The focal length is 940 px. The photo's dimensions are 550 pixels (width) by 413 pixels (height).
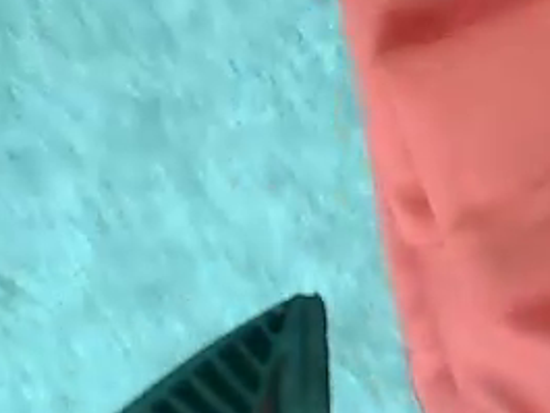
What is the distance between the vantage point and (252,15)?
8.34 inches

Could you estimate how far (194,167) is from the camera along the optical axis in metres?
0.22

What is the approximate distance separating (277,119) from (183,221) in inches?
1.31

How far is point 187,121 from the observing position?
220 millimetres

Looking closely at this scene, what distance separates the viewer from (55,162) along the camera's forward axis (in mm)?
227

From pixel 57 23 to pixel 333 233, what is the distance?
79 mm

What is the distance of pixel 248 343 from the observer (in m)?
0.12

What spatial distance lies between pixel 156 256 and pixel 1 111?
0.160 feet

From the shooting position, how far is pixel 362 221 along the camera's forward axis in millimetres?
224

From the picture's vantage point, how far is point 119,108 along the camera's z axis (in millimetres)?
221

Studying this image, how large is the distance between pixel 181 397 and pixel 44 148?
128 mm

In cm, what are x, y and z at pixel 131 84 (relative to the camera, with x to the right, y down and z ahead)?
(-3.3, -2.8, 21.9)

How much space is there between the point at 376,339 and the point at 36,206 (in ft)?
0.28

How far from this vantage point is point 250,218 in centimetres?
22.5

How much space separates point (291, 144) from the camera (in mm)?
220

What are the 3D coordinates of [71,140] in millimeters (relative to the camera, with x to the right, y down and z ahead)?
(-47, -16, 225)

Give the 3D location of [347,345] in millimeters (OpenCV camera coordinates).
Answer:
(18, 34, 232)
